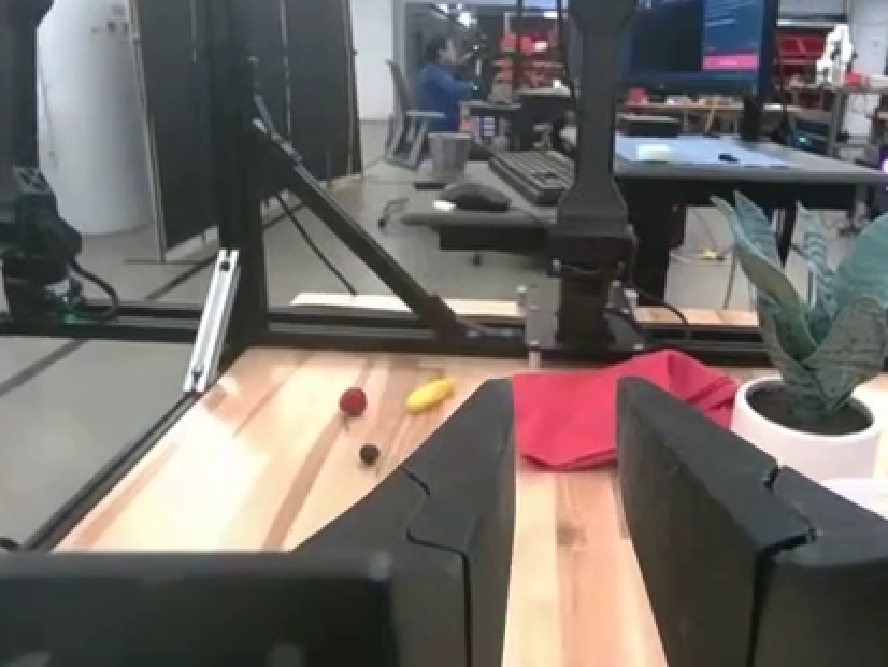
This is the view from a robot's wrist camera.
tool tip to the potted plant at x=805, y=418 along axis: 33.5 cm
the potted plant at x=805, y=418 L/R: right
